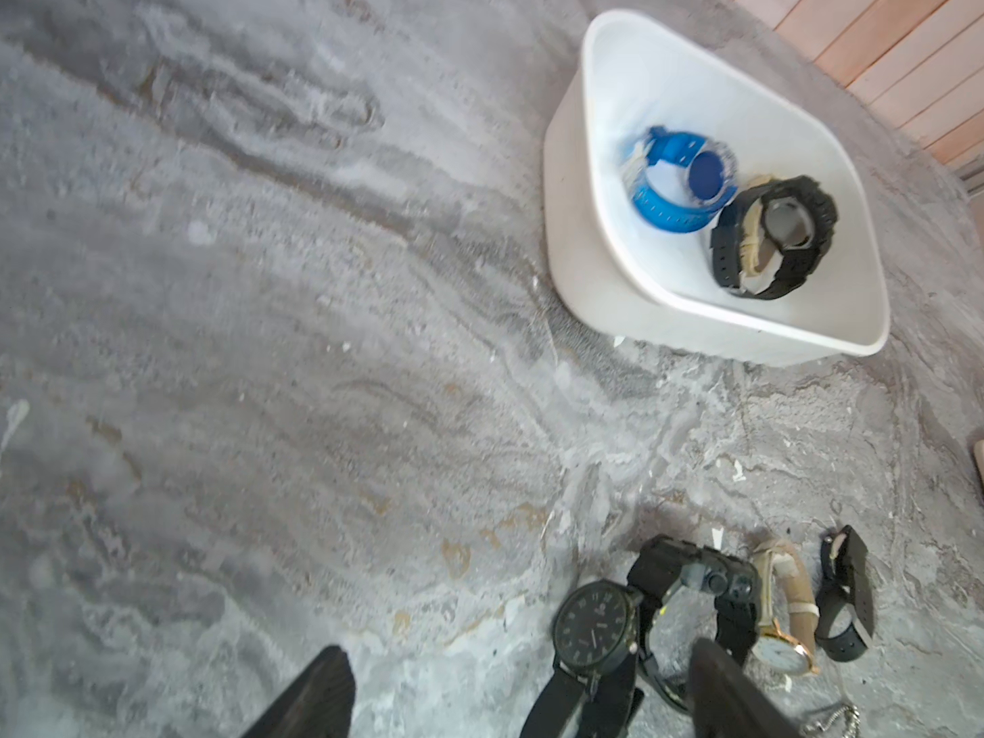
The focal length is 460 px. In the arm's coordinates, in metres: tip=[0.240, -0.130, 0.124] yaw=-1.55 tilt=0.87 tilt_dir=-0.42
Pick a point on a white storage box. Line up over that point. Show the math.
White storage box: at (636, 286)
Where the gripper would land: (399, 608)
Offset right in the image ≈ 0.081 m
Offset up in the image ≈ 0.127 m
Image right, in the arm's axes = (cos(yaw), sin(yaw)) = (cos(-1.55), sin(-1.55)) = (0.021, -1.000)
Image up, in the arm's axes = (-sin(yaw), cos(yaw)) = (1.000, 0.021)
Move = offset right × image right + offset up × image up = 0.081 × (0.021, -1.000) + 0.127 × (1.000, 0.021) = (0.129, -0.078) m
Goal = tip + move = (0.240, -0.130) + (0.129, -0.078) = (0.369, -0.208) m
Distance to move = √(0.129² + (-0.078)²) = 0.151 m
Lined up to begin with (within 0.02 m)? 0.151 ≥ 0.02, so no
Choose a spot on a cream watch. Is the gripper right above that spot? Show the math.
Cream watch: at (785, 650)
Where the gripper would land: (399, 608)
Offset right in the image ≈ 0.208 m
Offset up in the image ≈ -0.028 m
Image right, in the arm's axes = (cos(yaw), sin(yaw)) = (cos(-1.55), sin(-1.55)) = (0.021, -1.000)
Image up, in the arm's axes = (-sin(yaw), cos(yaw)) = (1.000, 0.021)
Move = offset right × image right + offset up × image up = 0.208 × (0.021, -1.000) + (-0.028) × (1.000, 0.021) = (-0.024, -0.209) m
Goal = tip + move = (0.240, -0.130) + (-0.024, -0.209) = (0.216, -0.339) m
Distance to move = √((-0.024)² + (-0.209)²) = 0.210 m
Lined up (within 0.02 m)? 0.210 ≥ 0.02, so no
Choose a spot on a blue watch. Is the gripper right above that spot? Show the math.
Blue watch: at (690, 151)
Where the gripper would land: (399, 608)
Offset right in the image ≈ 0.167 m
Offset up in the image ≈ 0.263 m
Image right, in the arm's axes = (cos(yaw), sin(yaw)) = (cos(-1.55), sin(-1.55)) = (0.021, -1.000)
Image up, in the arm's axes = (-sin(yaw), cos(yaw)) = (1.000, 0.021)
Move = offset right × image right + offset up × image up = 0.167 × (0.021, -1.000) + 0.263 × (1.000, 0.021) = (0.267, -0.161) m
Goal = tip + move = (0.240, -0.130) + (0.267, -0.161) = (0.507, -0.291) m
Distance to move = √(0.267² + (-0.161)²) = 0.312 m
Lined up (within 0.02 m)? 0.312 ≥ 0.02, so no
